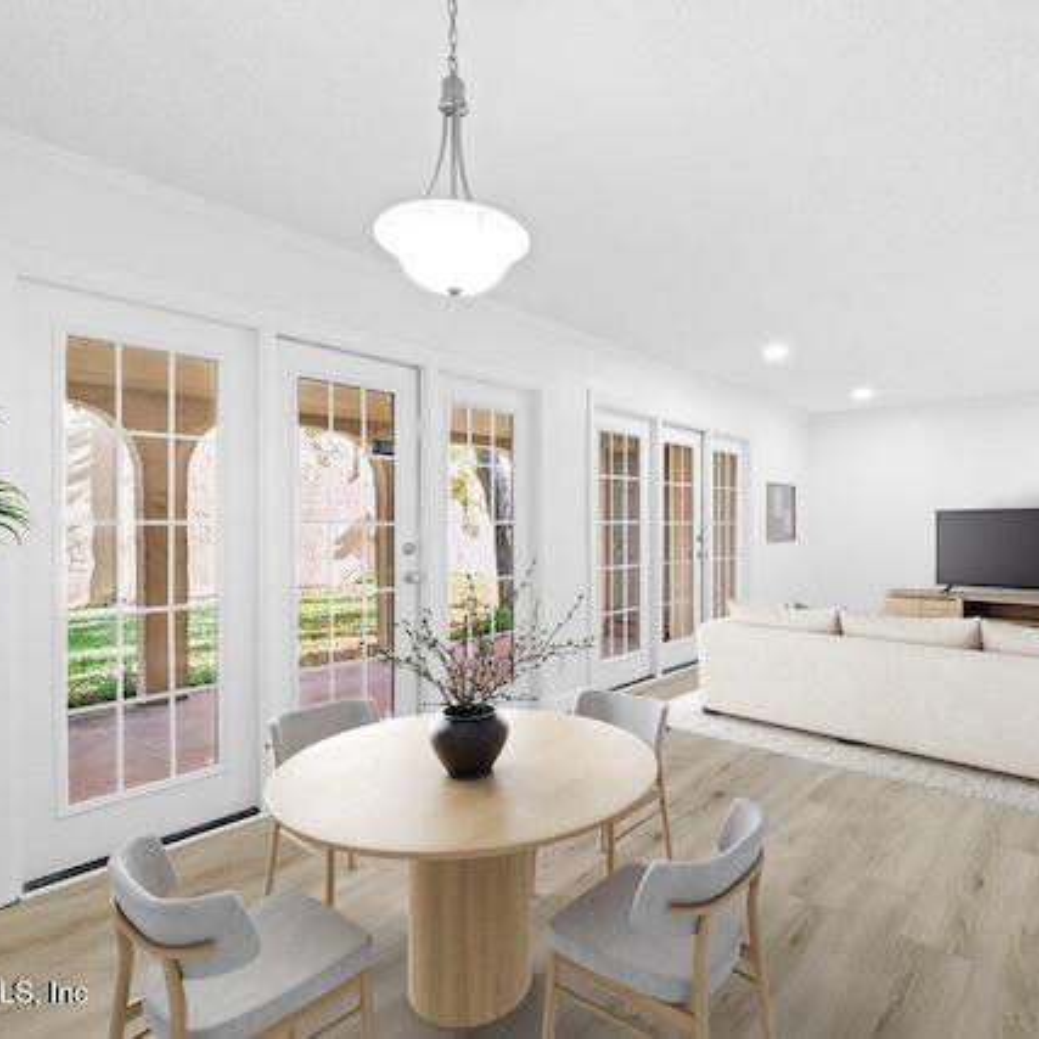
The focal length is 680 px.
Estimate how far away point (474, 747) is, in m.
1.71
